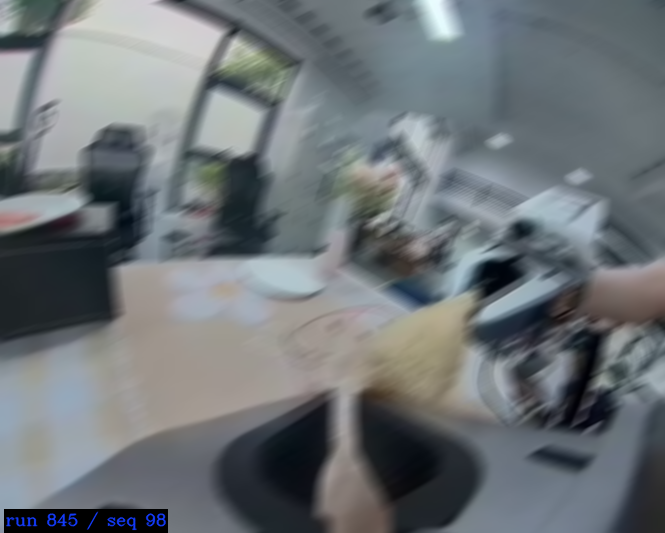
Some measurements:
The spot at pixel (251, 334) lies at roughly 8.9 inches from the camera.
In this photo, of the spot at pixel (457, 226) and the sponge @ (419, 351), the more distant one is the spot at pixel (457, 226).
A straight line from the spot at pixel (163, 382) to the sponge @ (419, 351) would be 7.9 inches long.
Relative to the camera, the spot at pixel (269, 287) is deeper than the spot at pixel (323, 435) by 9.9 inches.
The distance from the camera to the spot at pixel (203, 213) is 75.2 inches.
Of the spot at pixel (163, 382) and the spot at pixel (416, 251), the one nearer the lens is the spot at pixel (163, 382).
